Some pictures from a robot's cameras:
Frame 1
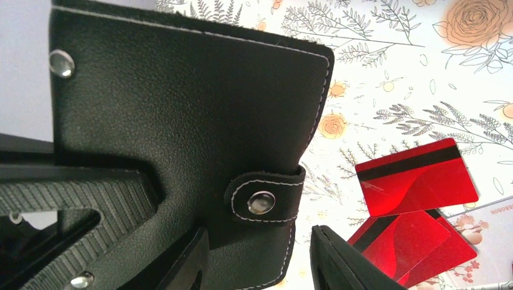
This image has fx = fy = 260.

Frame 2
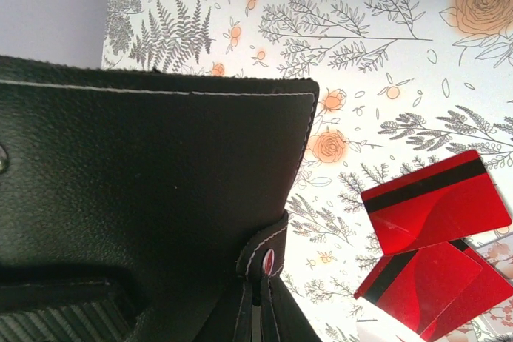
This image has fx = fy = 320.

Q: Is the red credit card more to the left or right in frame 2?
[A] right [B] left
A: [A]
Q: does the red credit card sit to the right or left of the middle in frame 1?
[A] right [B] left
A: [A]
